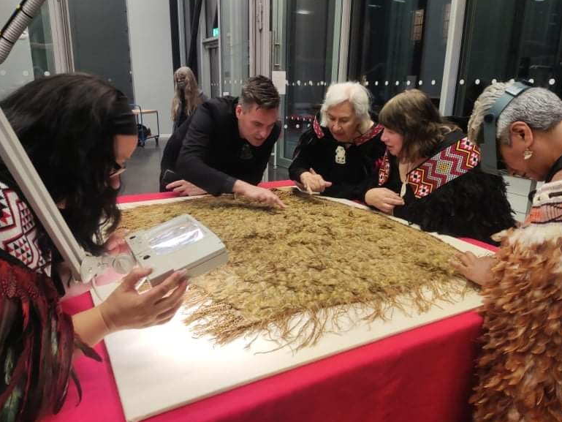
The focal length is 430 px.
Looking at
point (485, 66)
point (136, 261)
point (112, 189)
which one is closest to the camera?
point (136, 261)

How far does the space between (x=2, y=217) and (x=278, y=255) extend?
0.67 m

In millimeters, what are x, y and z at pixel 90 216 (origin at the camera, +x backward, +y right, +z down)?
(-849, -374, 12)

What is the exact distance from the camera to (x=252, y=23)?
3851 millimetres

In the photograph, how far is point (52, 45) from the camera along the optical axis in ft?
10.2

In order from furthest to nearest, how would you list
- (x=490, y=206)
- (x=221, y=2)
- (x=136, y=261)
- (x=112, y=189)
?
1. (x=221, y=2)
2. (x=490, y=206)
3. (x=112, y=189)
4. (x=136, y=261)

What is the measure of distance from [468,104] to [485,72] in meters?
0.23

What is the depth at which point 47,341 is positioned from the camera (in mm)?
575

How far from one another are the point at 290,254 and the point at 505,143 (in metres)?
0.57

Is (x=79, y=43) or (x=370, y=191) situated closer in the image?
(x=370, y=191)

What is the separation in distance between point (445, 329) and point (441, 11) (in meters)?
2.90

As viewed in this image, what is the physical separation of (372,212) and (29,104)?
3.91 ft

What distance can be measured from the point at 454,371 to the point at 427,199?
2.30 ft

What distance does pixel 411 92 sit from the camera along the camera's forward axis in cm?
154

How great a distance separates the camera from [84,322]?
665 mm

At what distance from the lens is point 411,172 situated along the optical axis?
1.55 metres

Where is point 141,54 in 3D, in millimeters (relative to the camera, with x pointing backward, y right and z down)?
(-7286, -2357, -2640)

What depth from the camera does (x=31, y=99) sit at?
28.4 inches

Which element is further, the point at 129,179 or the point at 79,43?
the point at 79,43

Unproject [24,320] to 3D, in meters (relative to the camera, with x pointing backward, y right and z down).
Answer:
(-0.55, -0.33, 0.14)

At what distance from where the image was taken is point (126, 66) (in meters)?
7.23

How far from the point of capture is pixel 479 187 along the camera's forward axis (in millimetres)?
1445

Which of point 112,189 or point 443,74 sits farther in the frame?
point 443,74
